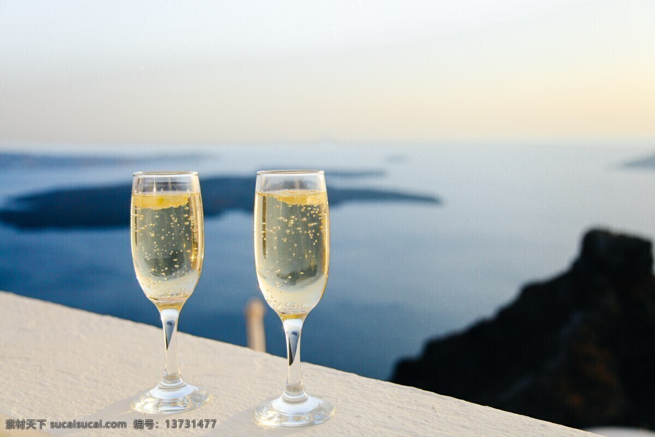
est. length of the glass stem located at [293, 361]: 6.3 centimeters
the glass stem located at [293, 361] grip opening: 0.8 centimeters
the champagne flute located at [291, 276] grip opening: 5.2 centimeters
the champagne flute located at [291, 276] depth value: 68.2 centimeters
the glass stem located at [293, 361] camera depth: 69.4 centimeters
